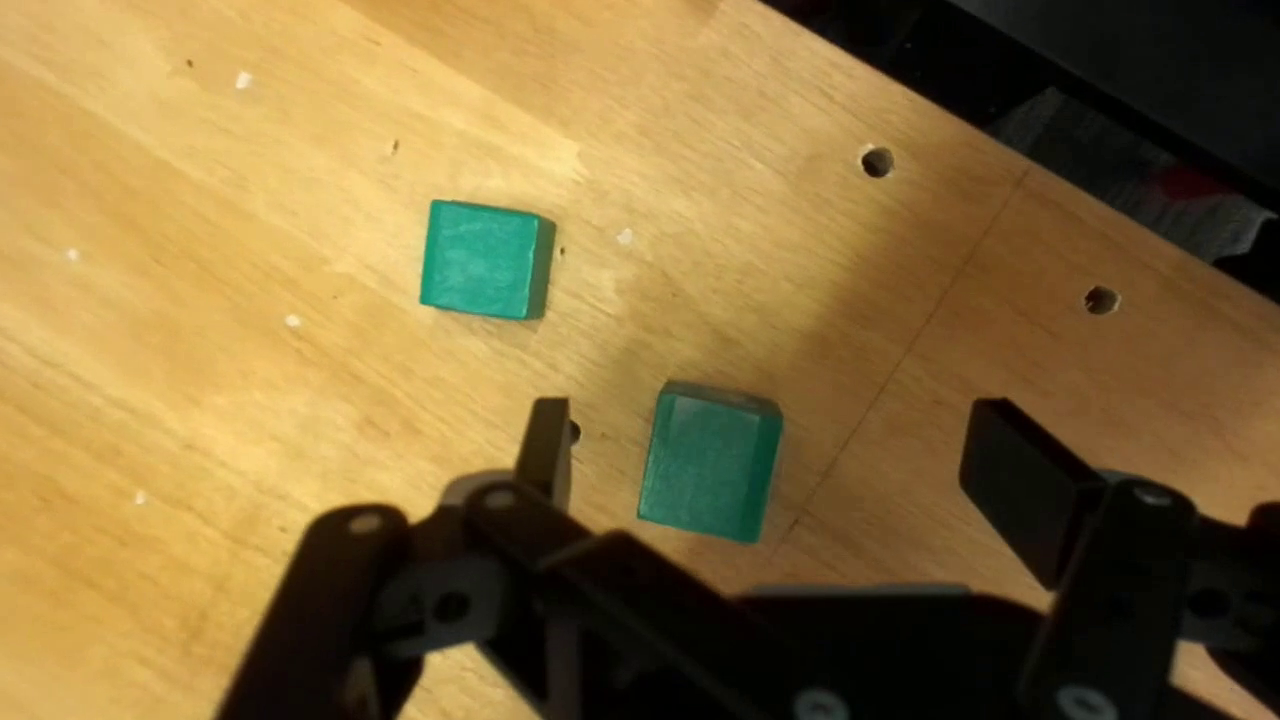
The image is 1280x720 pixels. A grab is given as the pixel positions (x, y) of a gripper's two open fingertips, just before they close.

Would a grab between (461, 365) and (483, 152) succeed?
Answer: Yes

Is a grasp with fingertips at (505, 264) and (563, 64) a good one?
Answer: No

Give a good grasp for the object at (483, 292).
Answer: [[414, 251], [582, 276]]

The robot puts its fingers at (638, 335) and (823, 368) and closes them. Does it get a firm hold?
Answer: No

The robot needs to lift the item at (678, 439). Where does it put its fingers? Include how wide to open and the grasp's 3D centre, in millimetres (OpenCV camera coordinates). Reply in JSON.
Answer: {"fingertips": [[619, 433], [800, 472]], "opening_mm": 59, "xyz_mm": [21, 28, 237]}

